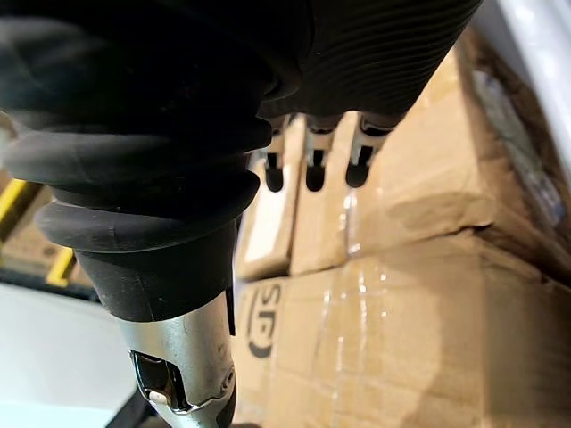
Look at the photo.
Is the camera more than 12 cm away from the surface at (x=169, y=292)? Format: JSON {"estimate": false}
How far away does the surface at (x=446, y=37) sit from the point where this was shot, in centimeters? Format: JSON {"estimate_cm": 6.4}
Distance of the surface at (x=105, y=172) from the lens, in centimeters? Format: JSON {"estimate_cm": 4.4}
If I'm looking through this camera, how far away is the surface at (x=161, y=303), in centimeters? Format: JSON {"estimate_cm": 6.3}
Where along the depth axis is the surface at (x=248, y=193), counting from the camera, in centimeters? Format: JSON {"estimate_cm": 6.3}
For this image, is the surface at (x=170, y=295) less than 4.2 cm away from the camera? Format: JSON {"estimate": false}
